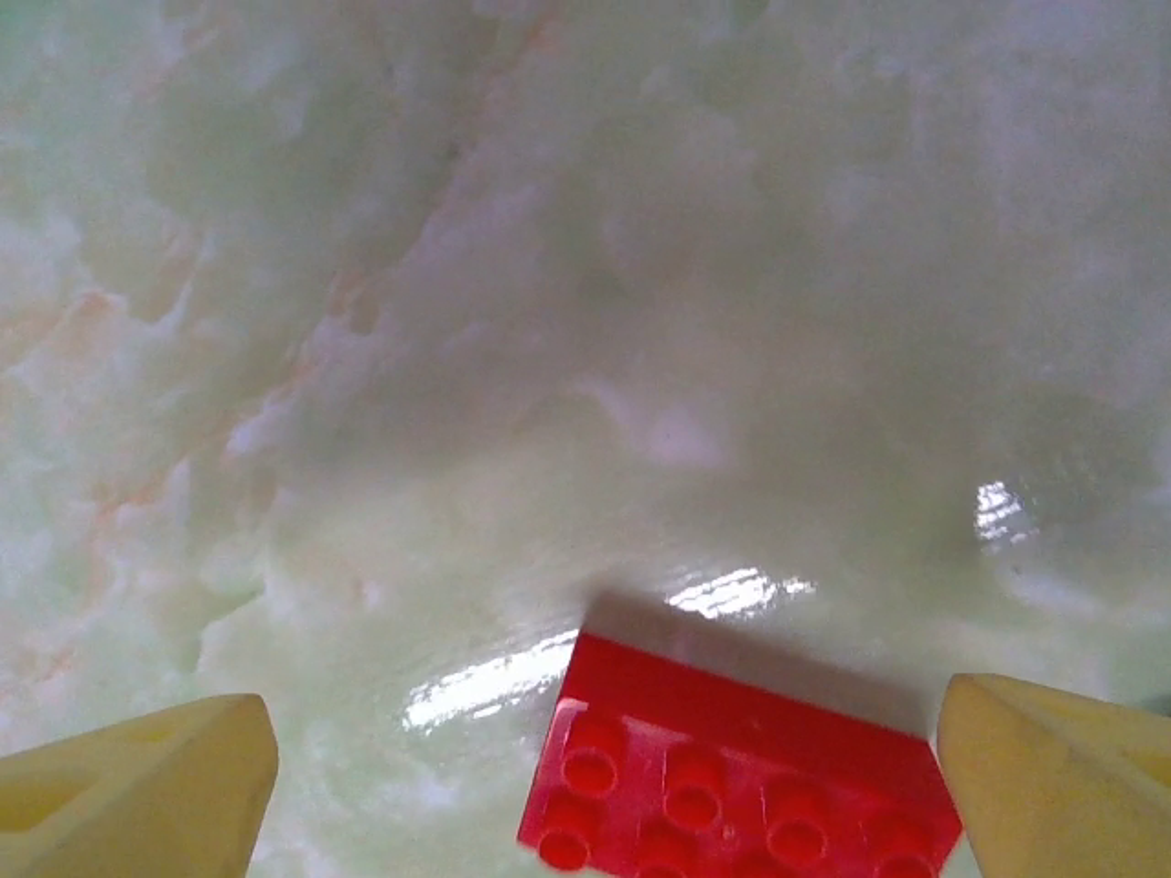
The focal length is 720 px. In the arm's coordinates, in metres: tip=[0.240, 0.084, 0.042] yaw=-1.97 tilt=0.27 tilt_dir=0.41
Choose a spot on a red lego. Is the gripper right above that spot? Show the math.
Red lego: pixel (681, 772)
Where the gripper would land: (638, 603)
Error right in the image ~ 0.009 m
Error up in the image ~ -0.017 m
Image right, in the arm's axes = (cos(yaw), sin(yaw)) = (cos(-1.97), sin(-1.97)) = (-0.389, -0.921)
Image up, in the arm's axes = (-sin(yaw), cos(yaw)) = (0.921, -0.389)
Move = error right * image right + error up * image up = 0.009 * (-0.389, -0.921) + (-0.017) * (0.921, -0.389) = (-0.019, -0.002) m
Goal = tip + move = (0.240, 0.084) + (-0.019, -0.002) = (0.221, 0.082) m
Distance to move = sqrt((-0.019)**2 + (-0.002)**2) = 0.019 m
Lined up (within 0.02 m)? 0.019 < 0.02, so yes
